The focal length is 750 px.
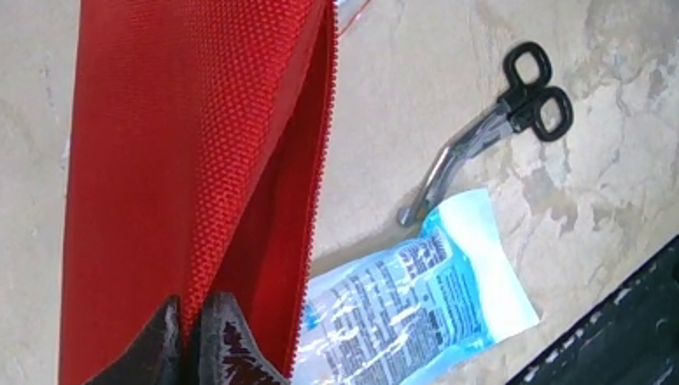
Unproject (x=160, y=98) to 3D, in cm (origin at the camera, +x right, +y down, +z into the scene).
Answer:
(-3.6, -1.9, 14.9)

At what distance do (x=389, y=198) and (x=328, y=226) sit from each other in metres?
0.042

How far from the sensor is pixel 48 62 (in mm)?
334

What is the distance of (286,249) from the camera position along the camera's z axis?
6.89 inches

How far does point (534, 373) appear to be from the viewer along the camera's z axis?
466 millimetres

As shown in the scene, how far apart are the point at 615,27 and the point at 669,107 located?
6.9 cm

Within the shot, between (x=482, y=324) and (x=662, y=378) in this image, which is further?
(x=662, y=378)

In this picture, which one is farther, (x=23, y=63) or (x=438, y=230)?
(x=438, y=230)

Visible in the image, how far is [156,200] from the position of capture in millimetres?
149

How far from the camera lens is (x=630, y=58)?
52.1 cm

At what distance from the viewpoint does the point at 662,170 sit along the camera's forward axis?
1.744ft

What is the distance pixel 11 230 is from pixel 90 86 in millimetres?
187

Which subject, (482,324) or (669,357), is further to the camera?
(669,357)

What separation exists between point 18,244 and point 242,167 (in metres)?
0.235

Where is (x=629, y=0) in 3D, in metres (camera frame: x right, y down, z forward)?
(0.189, -0.127, 0.524)

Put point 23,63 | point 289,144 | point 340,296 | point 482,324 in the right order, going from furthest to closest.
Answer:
point 482,324 → point 340,296 → point 23,63 → point 289,144

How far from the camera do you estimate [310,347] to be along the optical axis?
382mm

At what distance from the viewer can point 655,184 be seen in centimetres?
52.8

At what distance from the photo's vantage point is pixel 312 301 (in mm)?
383

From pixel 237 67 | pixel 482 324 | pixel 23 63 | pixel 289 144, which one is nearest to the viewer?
pixel 237 67

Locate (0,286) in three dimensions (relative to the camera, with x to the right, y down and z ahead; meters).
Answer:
(-0.152, 0.042, 0.320)

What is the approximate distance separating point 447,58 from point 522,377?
0.635 feet

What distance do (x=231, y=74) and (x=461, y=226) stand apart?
301 mm
